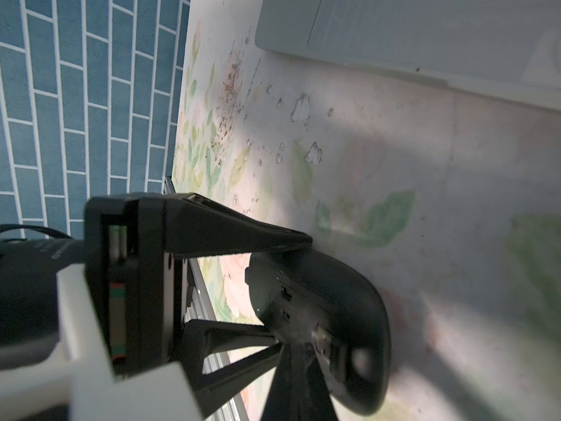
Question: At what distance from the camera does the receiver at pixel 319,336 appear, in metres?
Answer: 0.11 m

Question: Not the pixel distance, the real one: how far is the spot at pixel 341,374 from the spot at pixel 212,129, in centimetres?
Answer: 32 cm

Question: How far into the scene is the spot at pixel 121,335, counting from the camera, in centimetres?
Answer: 10 cm

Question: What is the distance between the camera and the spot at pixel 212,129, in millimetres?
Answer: 337 mm

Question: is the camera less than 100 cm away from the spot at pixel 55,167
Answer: Yes

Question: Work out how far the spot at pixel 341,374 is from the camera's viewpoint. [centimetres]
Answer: 10 cm

